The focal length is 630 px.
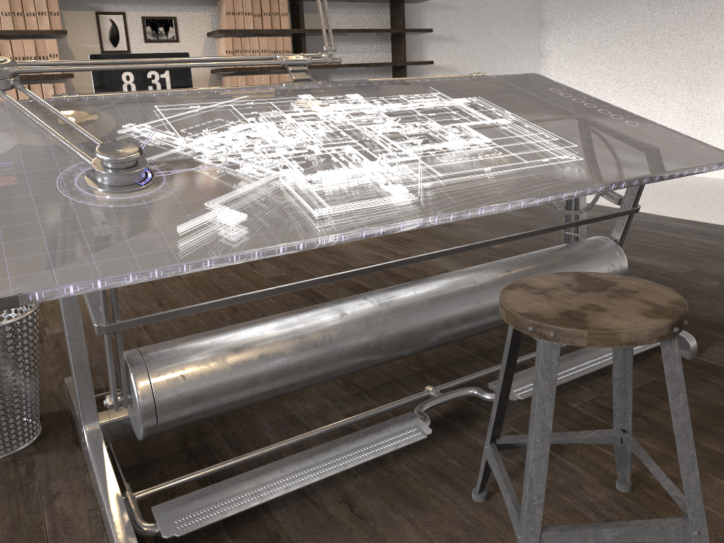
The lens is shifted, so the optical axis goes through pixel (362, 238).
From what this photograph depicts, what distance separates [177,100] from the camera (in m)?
1.80

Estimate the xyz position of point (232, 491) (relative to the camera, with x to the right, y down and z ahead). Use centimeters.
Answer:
(-28, 54, 134)

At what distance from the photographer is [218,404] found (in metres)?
1.40

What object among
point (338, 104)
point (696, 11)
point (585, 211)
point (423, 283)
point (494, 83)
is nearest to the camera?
point (423, 283)

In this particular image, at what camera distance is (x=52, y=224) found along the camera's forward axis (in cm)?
114

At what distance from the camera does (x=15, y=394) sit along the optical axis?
72.3 inches

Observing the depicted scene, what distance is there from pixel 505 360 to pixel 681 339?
109cm

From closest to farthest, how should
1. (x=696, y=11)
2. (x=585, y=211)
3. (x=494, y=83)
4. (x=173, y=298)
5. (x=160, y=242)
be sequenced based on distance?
(x=160, y=242), (x=585, y=211), (x=494, y=83), (x=173, y=298), (x=696, y=11)

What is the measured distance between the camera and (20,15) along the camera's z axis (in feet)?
12.9

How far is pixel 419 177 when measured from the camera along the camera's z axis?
4.98ft

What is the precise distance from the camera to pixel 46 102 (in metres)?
1.59

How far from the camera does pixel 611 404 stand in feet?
5.75

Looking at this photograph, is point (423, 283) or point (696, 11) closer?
point (423, 283)

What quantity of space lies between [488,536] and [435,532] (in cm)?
11

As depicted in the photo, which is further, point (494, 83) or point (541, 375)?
point (494, 83)

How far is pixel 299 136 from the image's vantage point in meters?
1.66

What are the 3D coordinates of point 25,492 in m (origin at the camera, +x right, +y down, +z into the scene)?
(-0.80, 0.61, 1.50)

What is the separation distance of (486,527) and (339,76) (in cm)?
462

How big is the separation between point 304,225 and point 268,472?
571 millimetres

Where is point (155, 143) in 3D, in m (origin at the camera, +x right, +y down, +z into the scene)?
(-0.50, -0.23, 1.51)

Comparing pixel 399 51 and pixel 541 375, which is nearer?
pixel 541 375

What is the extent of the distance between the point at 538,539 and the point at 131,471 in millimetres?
1006

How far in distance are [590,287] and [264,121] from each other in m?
0.98
